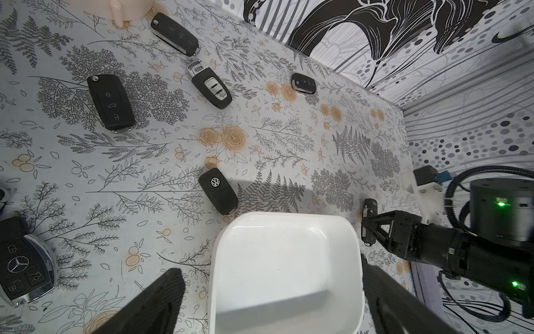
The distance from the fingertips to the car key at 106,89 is 11 in.
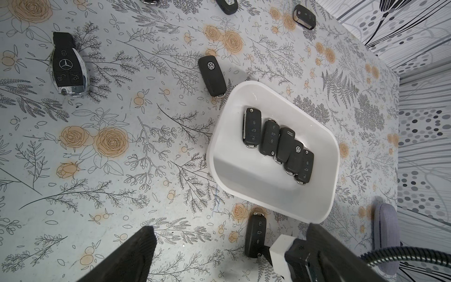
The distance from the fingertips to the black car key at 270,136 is 9 in.
